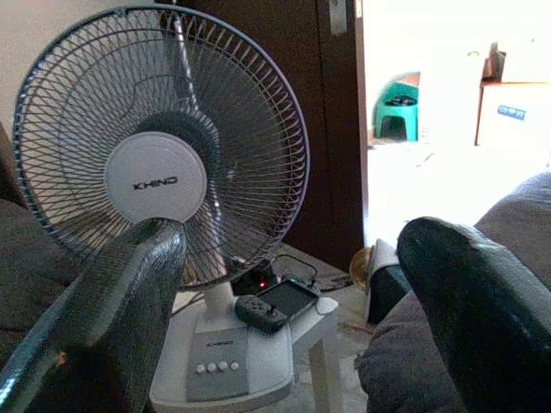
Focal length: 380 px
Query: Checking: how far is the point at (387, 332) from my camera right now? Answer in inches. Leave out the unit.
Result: 16.8
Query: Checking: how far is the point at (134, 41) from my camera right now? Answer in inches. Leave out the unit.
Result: 16.7
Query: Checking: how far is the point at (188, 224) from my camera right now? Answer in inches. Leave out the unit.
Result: 19.2
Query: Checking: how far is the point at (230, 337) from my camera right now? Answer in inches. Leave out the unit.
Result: 26.6
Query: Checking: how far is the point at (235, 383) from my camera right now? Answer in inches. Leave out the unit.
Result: 23.8
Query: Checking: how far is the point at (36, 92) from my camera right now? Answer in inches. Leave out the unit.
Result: 16.6
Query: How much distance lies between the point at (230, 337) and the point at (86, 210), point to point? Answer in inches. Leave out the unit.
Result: 13.6
